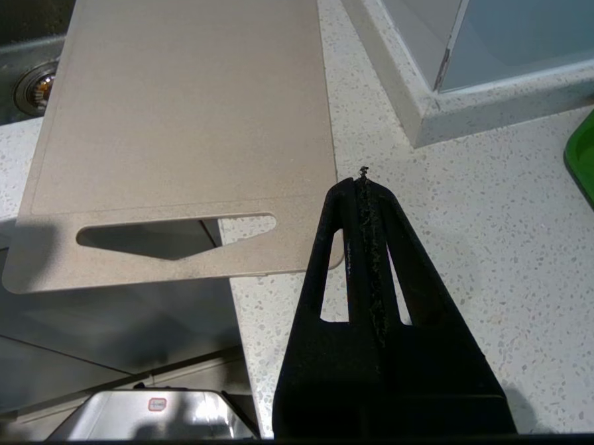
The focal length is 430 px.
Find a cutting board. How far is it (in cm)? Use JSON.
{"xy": [185, 134], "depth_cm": 36.0}
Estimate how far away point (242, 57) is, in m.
0.398
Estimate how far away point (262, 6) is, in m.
0.428
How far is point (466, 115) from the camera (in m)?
0.334
